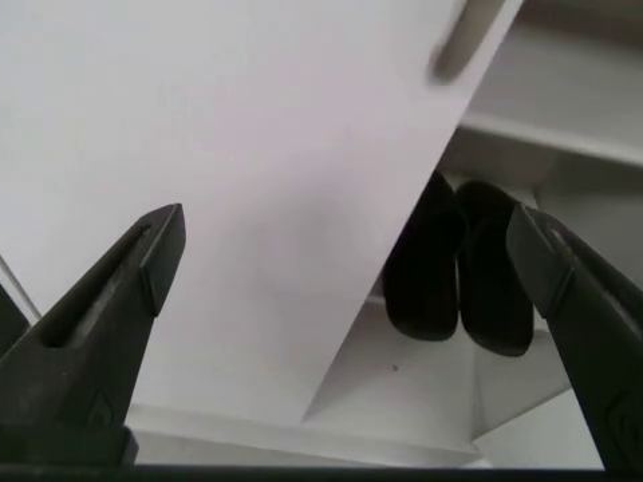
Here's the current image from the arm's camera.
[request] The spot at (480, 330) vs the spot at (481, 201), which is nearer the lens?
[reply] The spot at (480, 330).
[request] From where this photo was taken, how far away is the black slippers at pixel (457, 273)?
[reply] Approx. 44.1 cm.
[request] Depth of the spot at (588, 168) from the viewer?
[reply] Approx. 45.5 cm.
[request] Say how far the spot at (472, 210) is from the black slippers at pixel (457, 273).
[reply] Approx. 7.3 cm.
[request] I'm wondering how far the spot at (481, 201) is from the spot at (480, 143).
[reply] Approx. 6.9 cm.
